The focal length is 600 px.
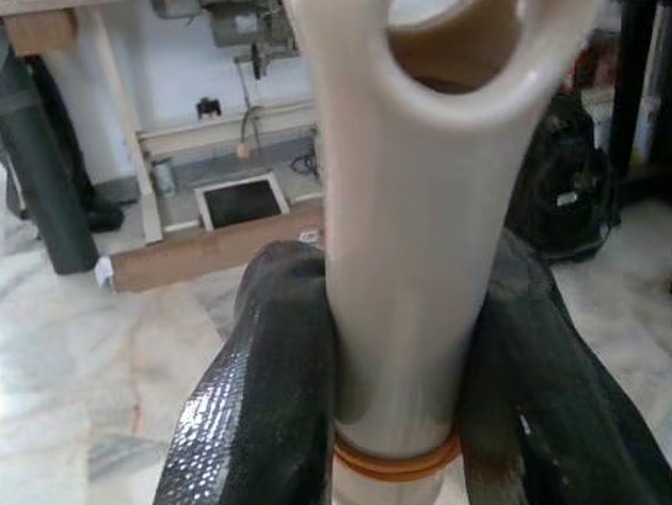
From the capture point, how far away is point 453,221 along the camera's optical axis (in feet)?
0.215

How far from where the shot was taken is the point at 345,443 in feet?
0.294

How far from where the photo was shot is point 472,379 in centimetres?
8.3

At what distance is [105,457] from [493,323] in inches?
44.56

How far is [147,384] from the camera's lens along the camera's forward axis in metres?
1.205

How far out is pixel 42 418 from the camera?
115.6cm

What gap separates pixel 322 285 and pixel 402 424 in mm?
24

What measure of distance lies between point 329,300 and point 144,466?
1080mm

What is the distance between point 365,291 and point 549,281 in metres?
0.041

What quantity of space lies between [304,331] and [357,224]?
1.4 centimetres

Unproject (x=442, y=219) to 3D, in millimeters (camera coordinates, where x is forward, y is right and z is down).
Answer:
(64, 12, -4)

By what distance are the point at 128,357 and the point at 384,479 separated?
1284mm

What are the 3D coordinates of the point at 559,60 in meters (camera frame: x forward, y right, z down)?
(0.068, 0.026, -0.022)

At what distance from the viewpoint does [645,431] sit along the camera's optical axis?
0.233 feet

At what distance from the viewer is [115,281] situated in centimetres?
146.0

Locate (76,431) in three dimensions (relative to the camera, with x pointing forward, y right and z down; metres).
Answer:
(1.120, -0.481, 0.331)

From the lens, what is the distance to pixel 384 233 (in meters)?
0.065

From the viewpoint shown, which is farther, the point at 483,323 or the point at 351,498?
the point at 351,498

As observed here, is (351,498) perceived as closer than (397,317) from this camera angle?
No

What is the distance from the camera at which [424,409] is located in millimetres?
86
